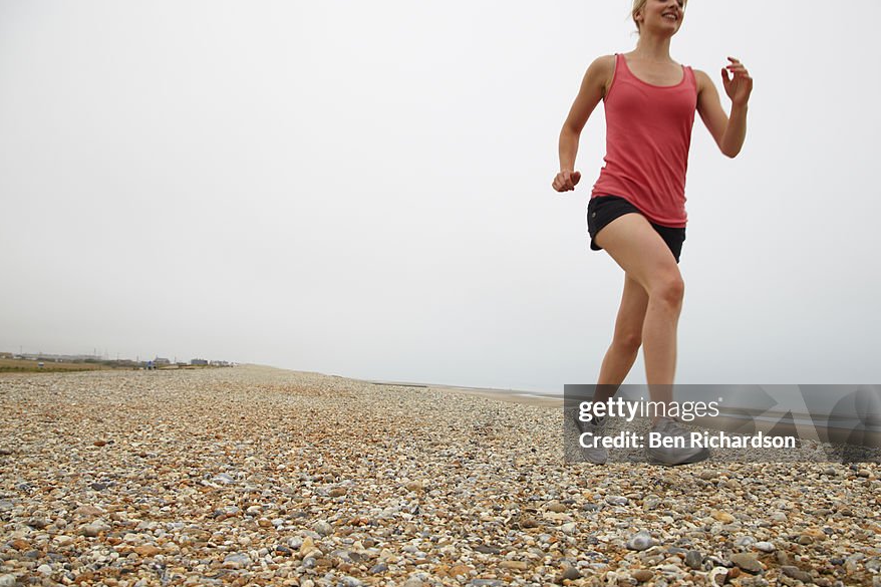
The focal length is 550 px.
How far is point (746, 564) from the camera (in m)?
2.56
